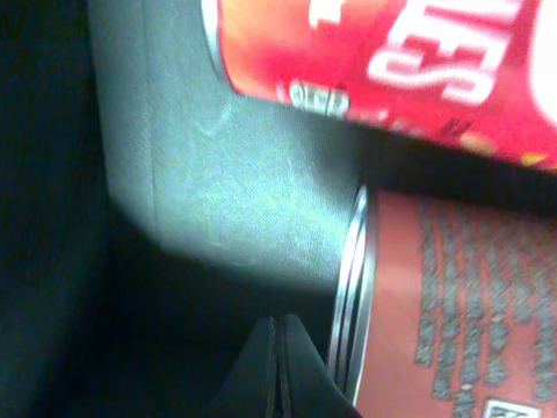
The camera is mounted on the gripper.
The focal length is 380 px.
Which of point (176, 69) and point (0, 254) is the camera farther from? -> point (176, 69)
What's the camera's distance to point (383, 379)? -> 9 centimetres
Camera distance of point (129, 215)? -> 14 centimetres
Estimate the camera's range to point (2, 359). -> 10 centimetres
